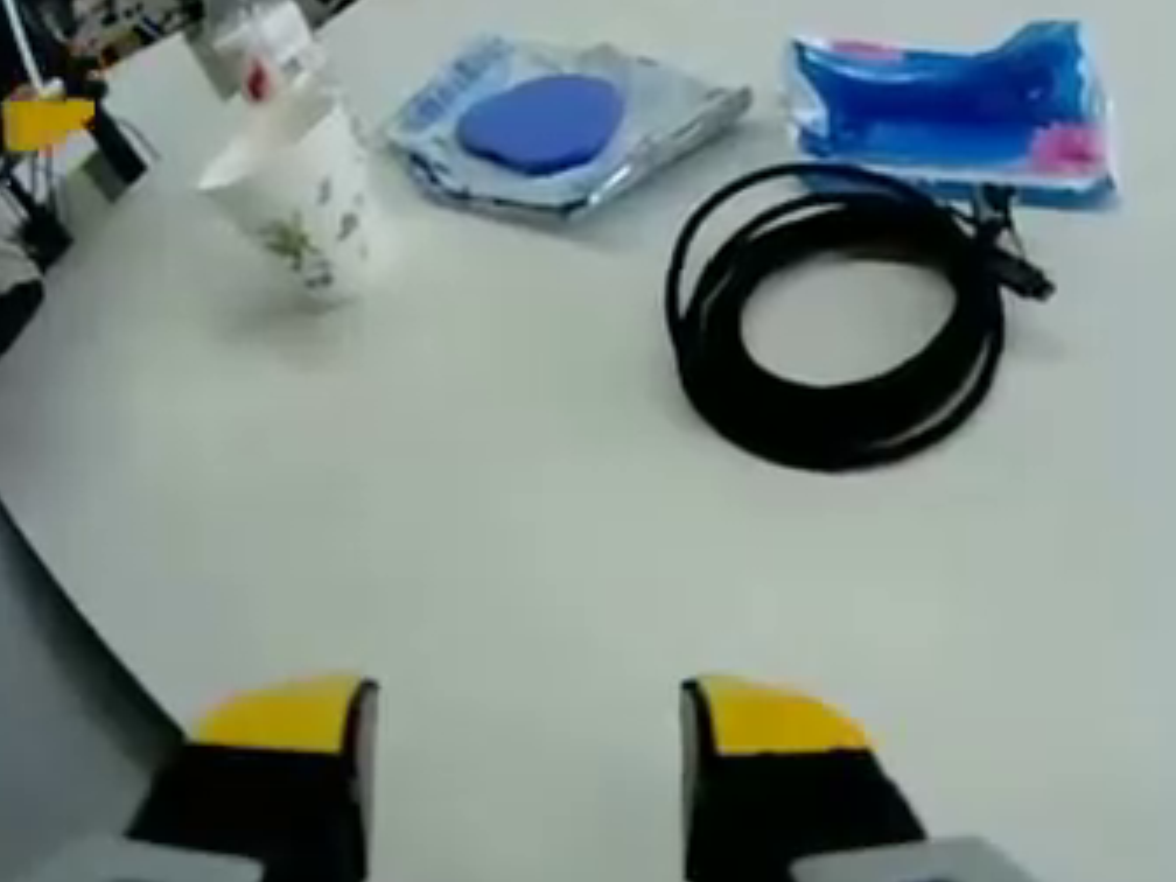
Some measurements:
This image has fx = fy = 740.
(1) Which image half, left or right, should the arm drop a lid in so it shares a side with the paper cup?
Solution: Left
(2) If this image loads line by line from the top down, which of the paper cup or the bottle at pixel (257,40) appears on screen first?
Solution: The bottle
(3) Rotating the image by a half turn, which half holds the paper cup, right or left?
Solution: Right
